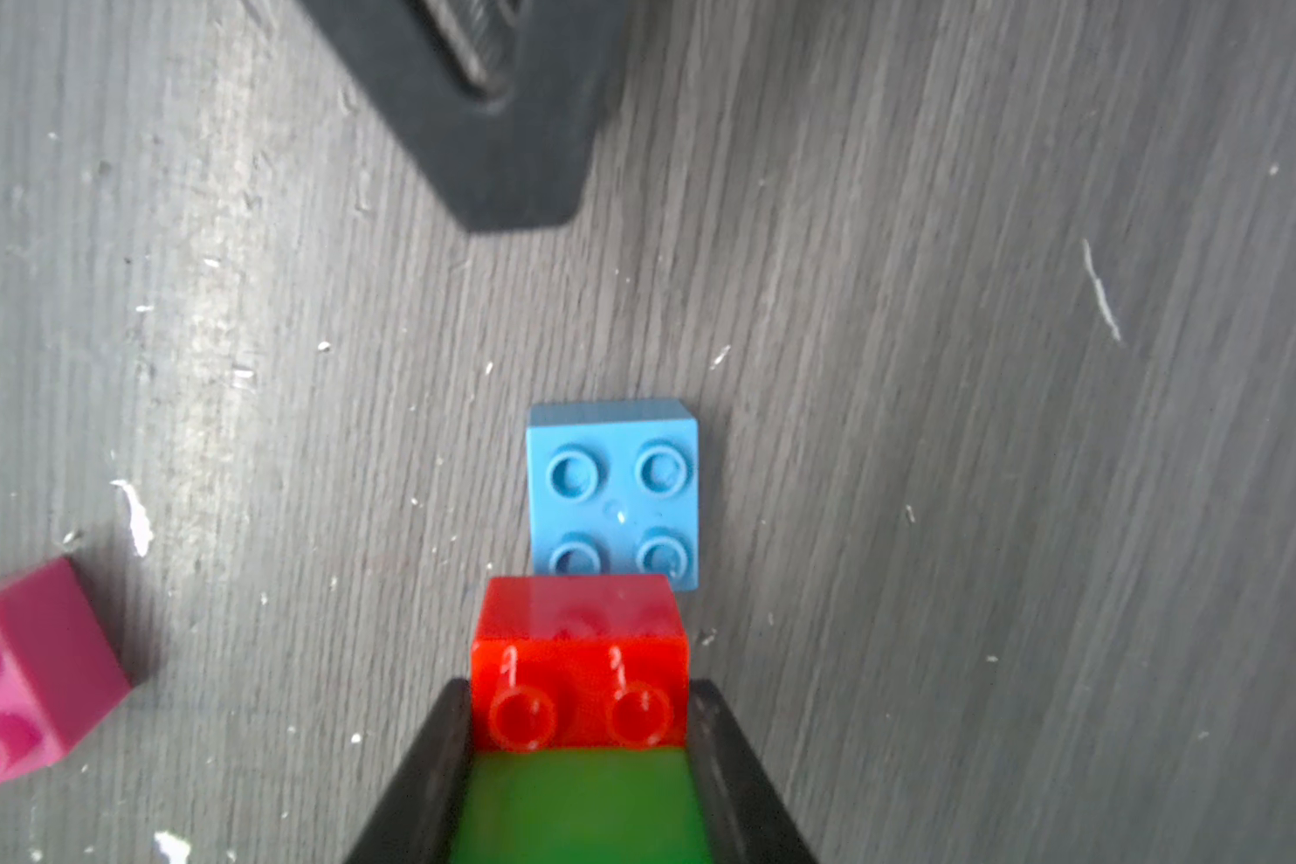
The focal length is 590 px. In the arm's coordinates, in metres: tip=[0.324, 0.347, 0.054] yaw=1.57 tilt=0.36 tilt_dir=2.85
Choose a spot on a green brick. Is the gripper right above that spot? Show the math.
Green brick: pixel (582, 818)
Going straight down, the gripper lands at: (606, 707)
Error right in the image ~ -0.005 m
Error up in the image ~ 0.001 m
Image right, in the arm's axes = (cos(yaw), sin(yaw)) = (cos(1.57), sin(1.57)) = (0.001, 1.000)
Image up, in the arm's axes = (-sin(yaw), cos(yaw)) = (-1.000, 0.001)
Move = error right * image right + error up * image up = -0.005 * (0.001, 1.000) + 0.001 * (-1.000, 0.001) = (-0.001, -0.005) m
New position = tip + move = (0.324, 0.347) + (-0.001, -0.005) = (0.323, 0.342) m
Length of the move = sqrt((-0.001)**2 + (-0.005)**2) = 0.005 m
Lined up (within 0.02 m)? 0.005 < 0.02, so yes
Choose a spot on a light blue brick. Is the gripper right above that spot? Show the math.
Light blue brick: pixel (612, 488)
Going straight down, the gripper lands at: (606, 707)
Error right in the image ~ 0.003 m
Error up in the image ~ 0.029 m
Image right, in the arm's axes = (cos(yaw), sin(yaw)) = (cos(1.57), sin(1.57)) = (0.001, 1.000)
Image up, in the arm's axes = (-sin(yaw), cos(yaw)) = (-1.000, 0.001)
Move = error right * image right + error up * image up = 0.003 * (0.001, 1.000) + 0.029 * (-1.000, 0.001) = (-0.029, 0.003) m
New position = tip + move = (0.324, 0.347) + (-0.029, 0.003) = (0.295, 0.350) m
Length of the move = sqrt((-0.029)**2 + 0.003**2) = 0.029 m
Lined up (within 0.02 m)? 0.029 >= 0.02, so no
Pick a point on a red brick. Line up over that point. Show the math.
Red brick: pixel (579, 616)
Going straight down, the gripper lands at: (606, 707)
Error right in the image ~ -0.004 m
Error up in the image ~ 0.017 m
Image right, in the arm's axes = (cos(yaw), sin(yaw)) = (cos(1.57), sin(1.57)) = (0.001, 1.000)
Image up, in the arm's axes = (-sin(yaw), cos(yaw)) = (-1.000, 0.001)
Move = error right * image right + error up * image up = -0.004 * (0.001, 1.000) + 0.017 * (-1.000, 0.001) = (-0.017, -0.004) m
New position = tip + move = (0.324, 0.347) + (-0.017, -0.004) = (0.307, 0.343) m
Length of the move = sqrt((-0.017)**2 + (-0.004)**2) = 0.017 m
Lined up before the move (within 0.02 m)? 0.017 < 0.02, so yes
